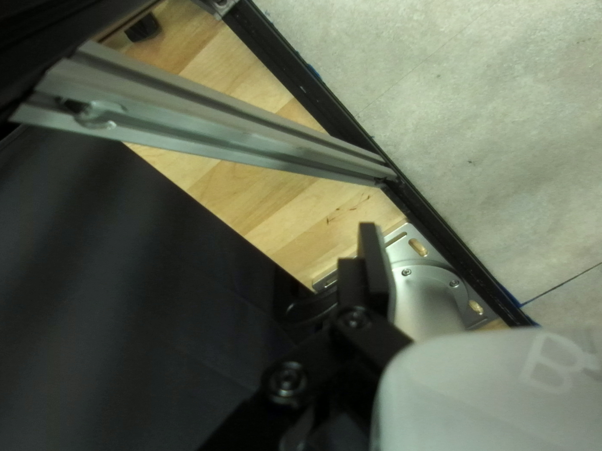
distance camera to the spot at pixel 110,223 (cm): 44.8
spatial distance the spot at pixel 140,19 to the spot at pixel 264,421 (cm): 30.9
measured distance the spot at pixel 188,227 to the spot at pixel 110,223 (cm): 7.5
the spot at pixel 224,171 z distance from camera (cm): 39.6
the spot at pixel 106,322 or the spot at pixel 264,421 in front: spot at pixel 264,421
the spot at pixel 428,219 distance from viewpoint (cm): 41.5
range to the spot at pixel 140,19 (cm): 31.7
